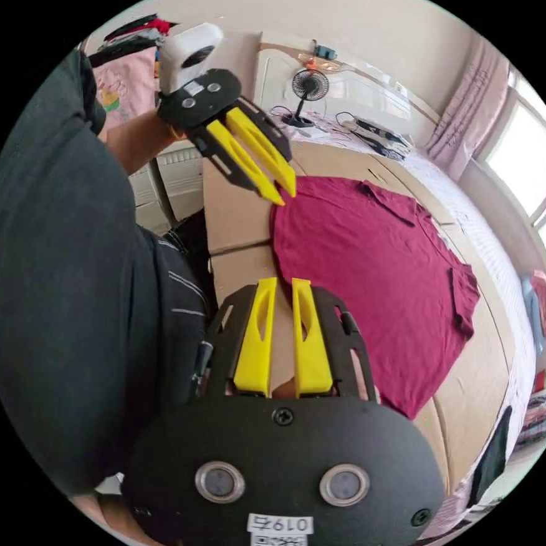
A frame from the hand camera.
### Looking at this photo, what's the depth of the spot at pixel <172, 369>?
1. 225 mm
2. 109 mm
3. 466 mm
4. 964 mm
1.

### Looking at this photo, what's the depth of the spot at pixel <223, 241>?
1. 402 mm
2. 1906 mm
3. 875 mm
1.

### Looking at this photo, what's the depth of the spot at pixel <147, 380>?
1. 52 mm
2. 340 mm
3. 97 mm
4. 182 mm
4.

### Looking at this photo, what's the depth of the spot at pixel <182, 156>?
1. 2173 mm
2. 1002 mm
2.

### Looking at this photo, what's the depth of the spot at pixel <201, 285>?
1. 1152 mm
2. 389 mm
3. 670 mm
2.

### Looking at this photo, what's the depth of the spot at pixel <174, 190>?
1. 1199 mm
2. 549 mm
1.

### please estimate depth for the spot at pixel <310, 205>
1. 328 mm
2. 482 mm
2.

